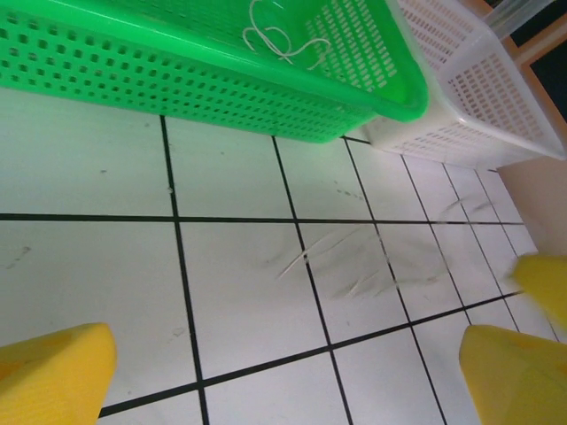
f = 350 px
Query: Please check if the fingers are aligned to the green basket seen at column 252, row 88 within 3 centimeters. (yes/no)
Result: no
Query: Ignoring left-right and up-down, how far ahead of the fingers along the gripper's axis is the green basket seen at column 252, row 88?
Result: It's 165 millimeters.
